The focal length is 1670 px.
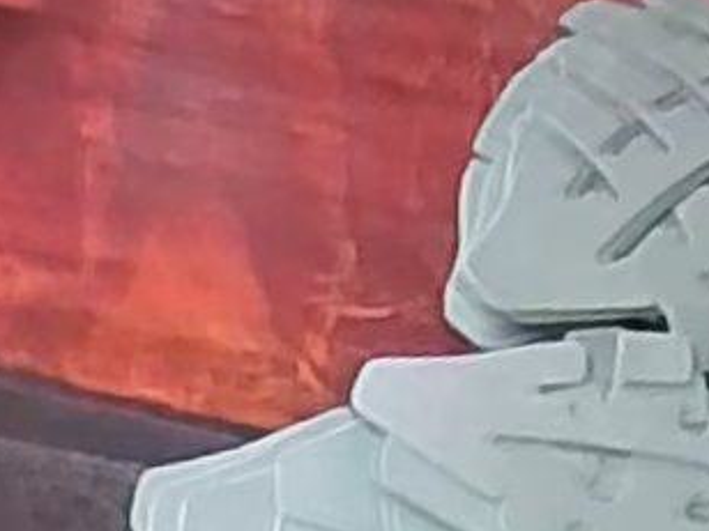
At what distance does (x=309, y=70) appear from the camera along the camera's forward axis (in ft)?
2.058

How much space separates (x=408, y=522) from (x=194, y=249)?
0.138m

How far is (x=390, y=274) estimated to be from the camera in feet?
1.841

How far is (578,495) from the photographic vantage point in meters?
0.474

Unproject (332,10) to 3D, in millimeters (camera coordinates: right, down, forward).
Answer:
(-9, -100, 649)

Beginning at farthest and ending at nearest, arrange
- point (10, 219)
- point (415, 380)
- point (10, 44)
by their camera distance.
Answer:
point (10, 44)
point (10, 219)
point (415, 380)

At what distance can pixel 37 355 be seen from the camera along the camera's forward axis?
51.8 centimetres

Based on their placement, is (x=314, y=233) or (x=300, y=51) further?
(x=300, y=51)

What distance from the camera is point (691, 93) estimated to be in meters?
0.610

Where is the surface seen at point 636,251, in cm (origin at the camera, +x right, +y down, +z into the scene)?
(9.1, -0.5, 55.1)

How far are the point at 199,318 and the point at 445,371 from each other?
8.5 centimetres

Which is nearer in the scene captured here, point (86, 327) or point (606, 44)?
point (86, 327)

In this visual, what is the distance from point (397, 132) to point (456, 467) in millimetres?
172

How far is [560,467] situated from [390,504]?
0.050 metres

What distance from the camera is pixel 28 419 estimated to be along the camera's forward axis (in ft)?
1.625

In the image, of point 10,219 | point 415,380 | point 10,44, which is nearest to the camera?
point 415,380

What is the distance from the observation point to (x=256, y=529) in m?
0.469

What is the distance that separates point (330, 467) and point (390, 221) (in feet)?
0.402

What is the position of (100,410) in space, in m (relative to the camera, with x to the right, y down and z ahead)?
(-0.077, 0.044, 0.502)

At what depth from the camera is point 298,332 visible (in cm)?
53.9

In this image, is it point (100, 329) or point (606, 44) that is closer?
point (100, 329)

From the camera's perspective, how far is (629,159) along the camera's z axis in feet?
1.900

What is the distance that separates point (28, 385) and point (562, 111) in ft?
0.713
